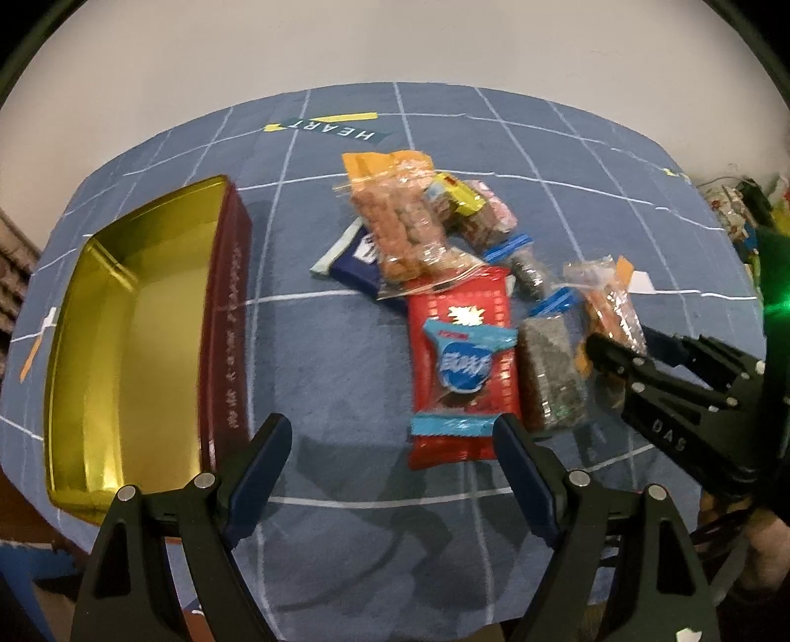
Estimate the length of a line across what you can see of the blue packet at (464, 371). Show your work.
Physical size ≈ 5.2 cm
Endpoints: (456, 435), (471, 326)
Apparent size = √((471 - 456)² + (435 - 326)²) = 110 px
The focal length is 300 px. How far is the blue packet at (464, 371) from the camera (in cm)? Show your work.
Distance = focal length × physical size / apparent size = 300 × 5.2 / 110 = 14.2 cm
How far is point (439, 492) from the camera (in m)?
0.145
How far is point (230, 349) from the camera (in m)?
0.154
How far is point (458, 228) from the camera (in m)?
0.207
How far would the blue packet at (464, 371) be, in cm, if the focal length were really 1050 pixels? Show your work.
Distance = focal length × physical size / apparent size = 1050 × 5.2 / 110 = 49.6 cm
